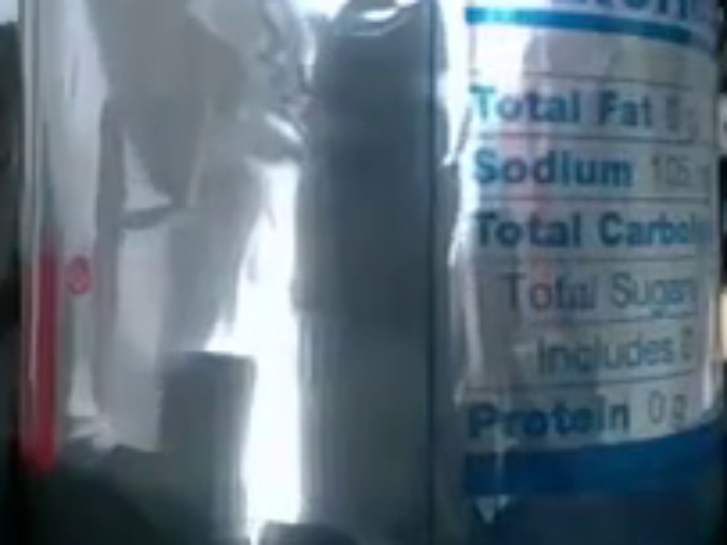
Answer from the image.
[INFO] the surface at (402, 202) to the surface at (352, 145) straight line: 5 mm.
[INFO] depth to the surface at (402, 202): 69 mm.
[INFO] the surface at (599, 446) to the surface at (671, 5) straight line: 29 mm.
